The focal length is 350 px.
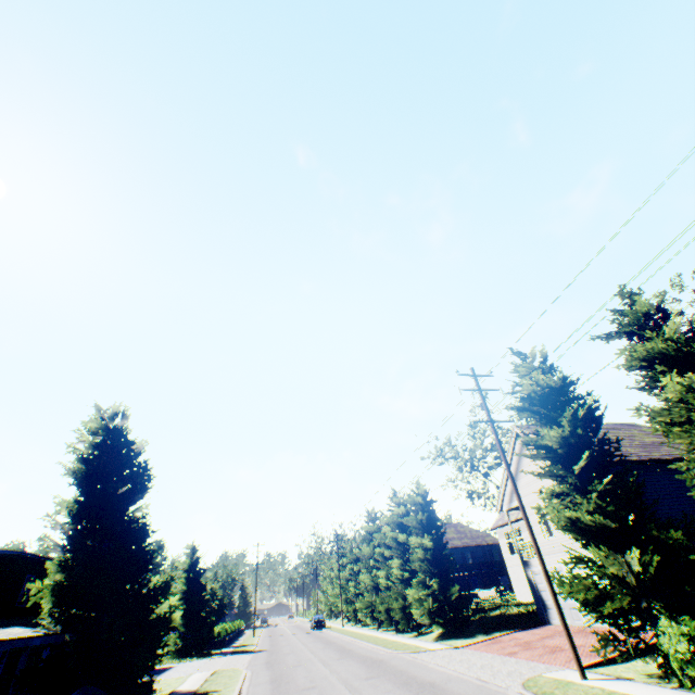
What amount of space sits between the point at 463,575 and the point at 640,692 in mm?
50576

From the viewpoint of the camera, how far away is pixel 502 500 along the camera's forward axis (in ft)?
86.1

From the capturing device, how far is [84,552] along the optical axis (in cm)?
1750

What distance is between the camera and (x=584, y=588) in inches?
475

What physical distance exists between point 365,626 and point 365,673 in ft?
117

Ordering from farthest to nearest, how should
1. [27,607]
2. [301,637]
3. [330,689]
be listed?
[301,637]
[27,607]
[330,689]

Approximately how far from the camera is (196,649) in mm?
35625

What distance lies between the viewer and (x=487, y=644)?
65.5ft

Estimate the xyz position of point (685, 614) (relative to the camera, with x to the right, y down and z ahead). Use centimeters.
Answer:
(996, 785, 1023)

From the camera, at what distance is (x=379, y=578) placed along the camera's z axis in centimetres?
3606

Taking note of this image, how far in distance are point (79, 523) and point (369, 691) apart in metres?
15.8

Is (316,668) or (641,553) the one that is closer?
(641,553)

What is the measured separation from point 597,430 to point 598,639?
730 cm

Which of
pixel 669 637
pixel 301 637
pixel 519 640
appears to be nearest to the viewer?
pixel 669 637

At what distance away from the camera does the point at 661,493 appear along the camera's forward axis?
17859 millimetres

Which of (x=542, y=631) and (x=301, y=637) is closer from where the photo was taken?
(x=542, y=631)

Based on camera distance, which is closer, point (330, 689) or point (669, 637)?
point (669, 637)

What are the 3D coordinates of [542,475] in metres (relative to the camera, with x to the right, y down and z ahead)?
(8.48, 5.55, 15.11)

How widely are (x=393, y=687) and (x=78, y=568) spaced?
15.0 m

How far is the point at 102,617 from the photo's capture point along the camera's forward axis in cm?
1742

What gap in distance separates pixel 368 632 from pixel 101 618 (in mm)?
27839

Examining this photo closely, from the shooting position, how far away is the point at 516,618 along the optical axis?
2347 centimetres

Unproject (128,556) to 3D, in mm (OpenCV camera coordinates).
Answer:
(-11423, 10913, 18141)
